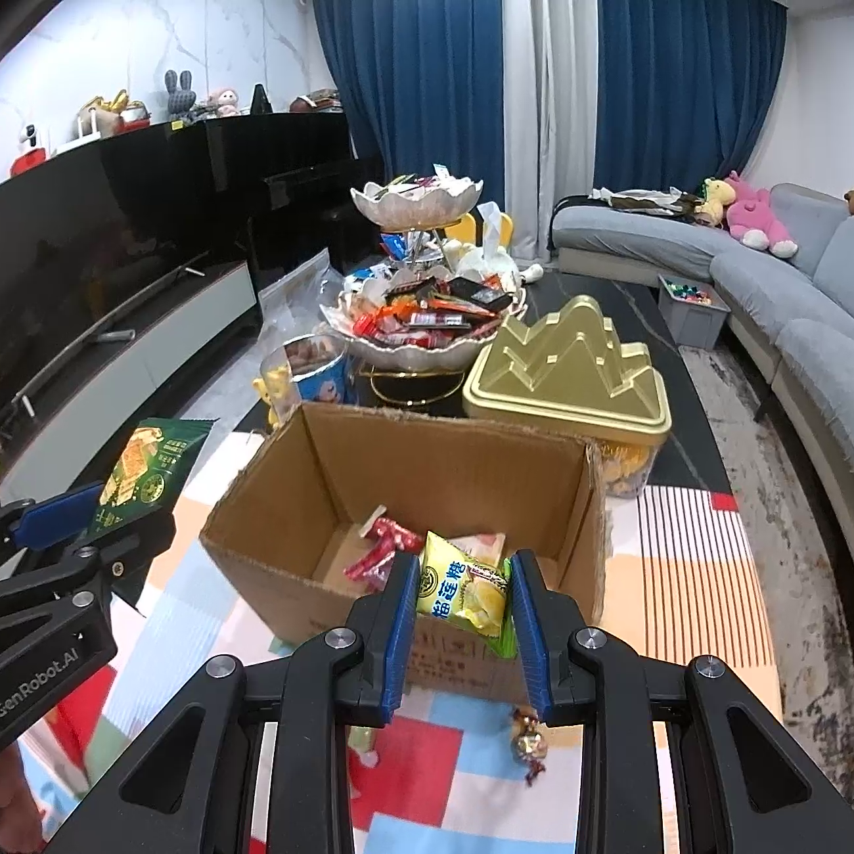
Q1. Should someone behind the camera, looking the same way, grab the green packet at pixel [156, 460] with their right or left hand if they want to reach across their body?
A1. right

Q2. Hit the box at pixel [280, 532] from its right side, as seen in the image: would it move toward the picture's middle?
A2. no

Q3. In a horizontally flipped copy of this photo, which side would the small yellow candy packet at pixel [463, 591] be on compared with the green packet at pixel [156, 460], left or right?
A3. left

